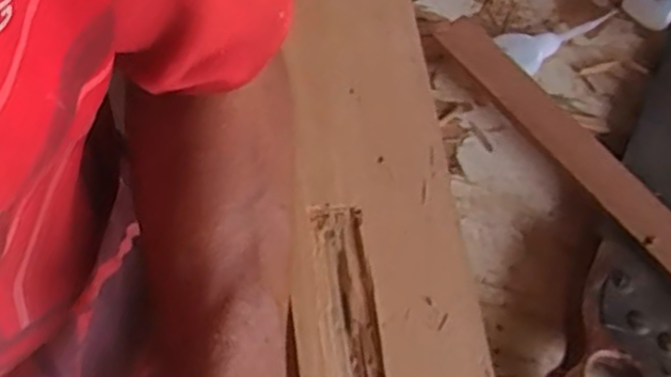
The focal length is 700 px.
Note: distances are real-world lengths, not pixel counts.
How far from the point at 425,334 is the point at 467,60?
7.39 inches

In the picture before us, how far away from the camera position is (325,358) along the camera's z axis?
1.222 feet

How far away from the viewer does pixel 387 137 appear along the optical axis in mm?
425

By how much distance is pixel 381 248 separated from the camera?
0.399 metres

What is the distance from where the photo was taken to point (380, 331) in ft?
1.255

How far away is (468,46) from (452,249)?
0.148 meters

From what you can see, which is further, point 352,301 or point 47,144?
point 352,301

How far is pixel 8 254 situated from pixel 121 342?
19.1cm

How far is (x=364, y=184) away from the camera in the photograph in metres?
0.409

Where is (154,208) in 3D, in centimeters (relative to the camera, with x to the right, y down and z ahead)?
(-8.1, 0.9, 30.8)

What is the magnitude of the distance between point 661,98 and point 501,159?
0.127 m

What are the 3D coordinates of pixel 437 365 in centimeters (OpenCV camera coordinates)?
(5.2, 9.1, 38.3)

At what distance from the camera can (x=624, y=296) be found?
427mm

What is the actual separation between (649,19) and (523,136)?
6.00 inches

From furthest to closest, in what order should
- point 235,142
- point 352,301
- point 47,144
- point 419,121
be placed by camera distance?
point 419,121 → point 352,301 → point 235,142 → point 47,144

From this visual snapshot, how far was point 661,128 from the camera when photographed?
0.509 meters

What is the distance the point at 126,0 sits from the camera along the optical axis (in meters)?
0.225

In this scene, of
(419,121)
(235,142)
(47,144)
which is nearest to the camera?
(47,144)

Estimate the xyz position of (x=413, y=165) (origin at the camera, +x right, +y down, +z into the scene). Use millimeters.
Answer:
(44, -14, 421)

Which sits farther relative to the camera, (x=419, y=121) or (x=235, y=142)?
(x=419, y=121)

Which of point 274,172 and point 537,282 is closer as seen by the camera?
point 274,172

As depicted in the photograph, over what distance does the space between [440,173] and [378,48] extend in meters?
0.089

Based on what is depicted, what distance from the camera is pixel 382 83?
17.22 inches
